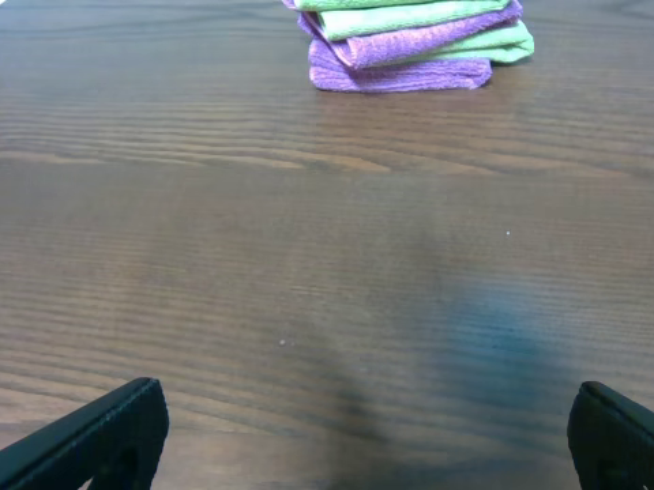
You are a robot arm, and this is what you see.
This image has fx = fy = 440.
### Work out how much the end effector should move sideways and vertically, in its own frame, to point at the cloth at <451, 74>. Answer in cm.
The gripper should go 7.2 cm to the right and 4.0 cm up.

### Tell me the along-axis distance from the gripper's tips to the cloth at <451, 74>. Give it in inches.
Approximately 12.3 in.

